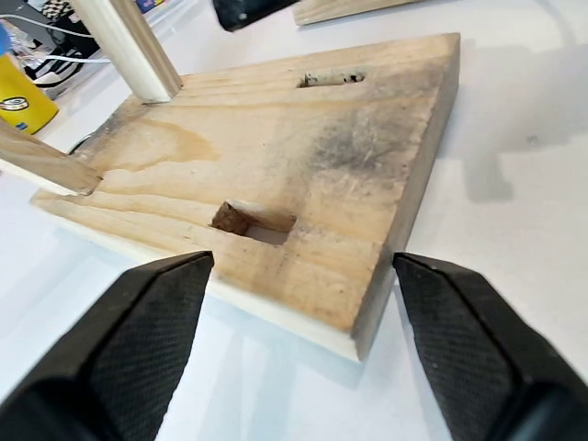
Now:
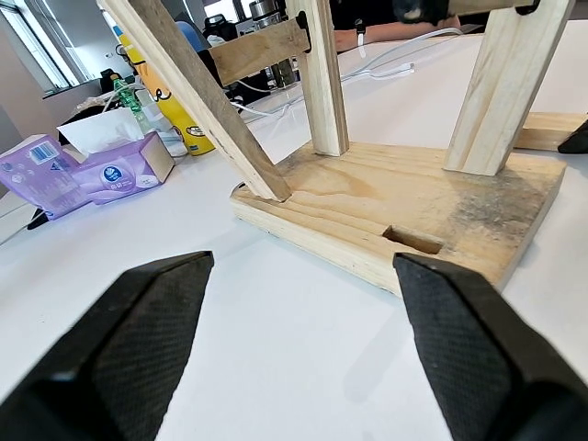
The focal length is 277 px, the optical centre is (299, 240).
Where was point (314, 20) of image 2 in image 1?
out of view
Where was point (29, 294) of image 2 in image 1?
out of view
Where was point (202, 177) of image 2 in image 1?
hidden
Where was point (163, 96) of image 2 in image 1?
out of view
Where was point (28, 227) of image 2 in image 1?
out of view
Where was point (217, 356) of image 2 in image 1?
hidden
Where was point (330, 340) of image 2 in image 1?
hidden
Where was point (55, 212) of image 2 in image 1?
out of view
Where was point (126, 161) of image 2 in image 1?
out of view
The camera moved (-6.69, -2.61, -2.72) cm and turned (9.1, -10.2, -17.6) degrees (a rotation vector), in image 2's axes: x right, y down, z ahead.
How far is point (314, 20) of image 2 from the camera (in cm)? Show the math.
Match in image 1: out of view, so can't triangulate
Depth by eye ≈ 21.4 cm
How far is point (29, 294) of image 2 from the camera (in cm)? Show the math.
Match in image 1: out of view, so can't triangulate
Depth by eye ≈ 30.2 cm
